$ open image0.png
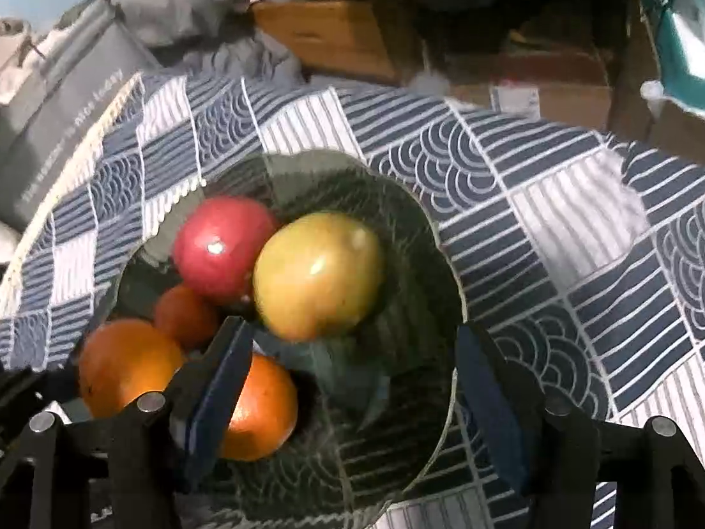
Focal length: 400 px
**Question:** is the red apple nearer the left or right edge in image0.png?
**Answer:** left

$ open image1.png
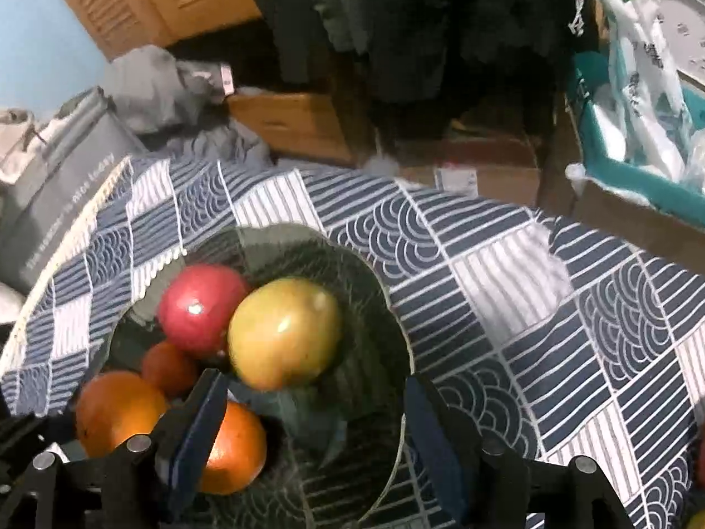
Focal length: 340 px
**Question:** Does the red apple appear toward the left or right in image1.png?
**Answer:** left

